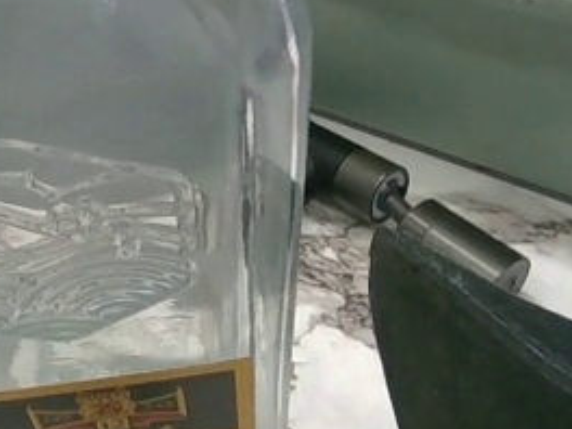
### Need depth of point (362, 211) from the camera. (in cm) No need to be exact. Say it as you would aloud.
Thirty-three centimetres.

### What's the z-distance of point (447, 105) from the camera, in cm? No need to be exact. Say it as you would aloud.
Thirty-three centimetres.

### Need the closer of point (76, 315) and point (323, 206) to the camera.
Point (76, 315).

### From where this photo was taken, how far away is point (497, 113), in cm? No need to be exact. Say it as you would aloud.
Thirty-two centimetres.

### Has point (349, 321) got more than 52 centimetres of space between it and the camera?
No.

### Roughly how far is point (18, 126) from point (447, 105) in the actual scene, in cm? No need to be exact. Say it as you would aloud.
Twenty-six centimetres.

